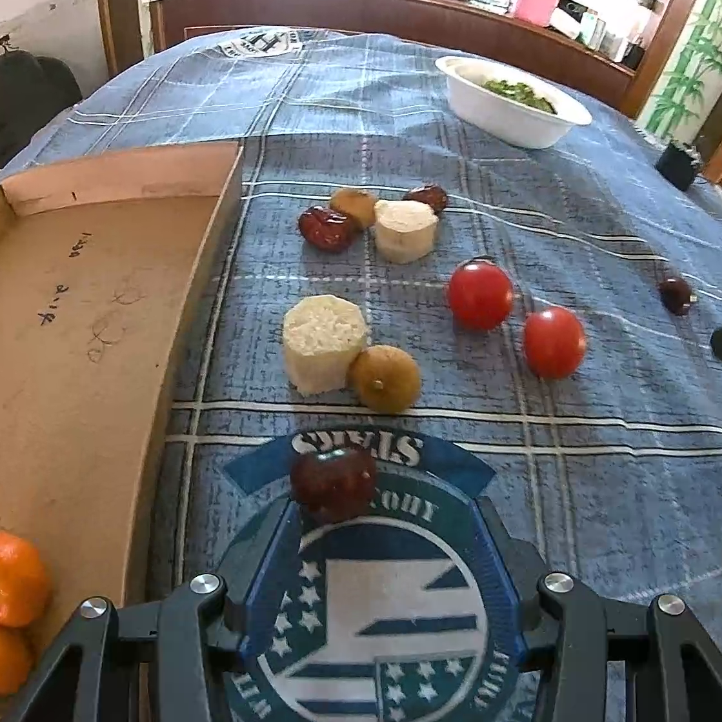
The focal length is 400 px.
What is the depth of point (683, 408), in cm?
19.0
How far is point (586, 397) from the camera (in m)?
0.181
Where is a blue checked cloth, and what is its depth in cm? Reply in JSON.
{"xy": [653, 474], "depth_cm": 16.7}
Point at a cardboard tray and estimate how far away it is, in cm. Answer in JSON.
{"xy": [65, 313], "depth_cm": 15.4}
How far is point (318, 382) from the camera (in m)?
0.152
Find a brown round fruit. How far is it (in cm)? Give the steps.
Position in the image: (384, 378)
Endpoints: (366, 348), (406, 409)
Size in the image = sqrt((406 - 366)**2 + (409 - 348)**2) = 73 px
Actual size ~ 2.8 cm
Depth = focal length * actual size / size in the image = 400 * 2.8 / 73 = 15.3 cm
